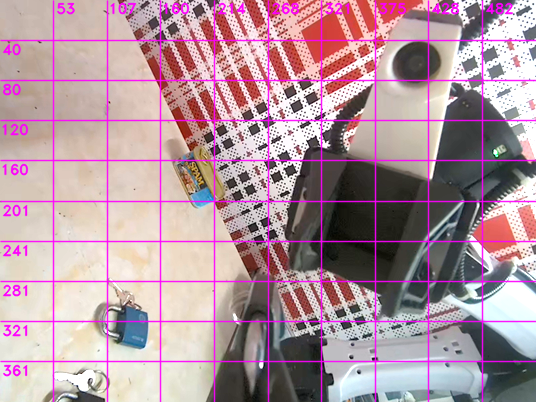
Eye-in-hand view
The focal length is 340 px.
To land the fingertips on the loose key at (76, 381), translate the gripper 15 cm to the left, 20 cm down and 13 cm forward.
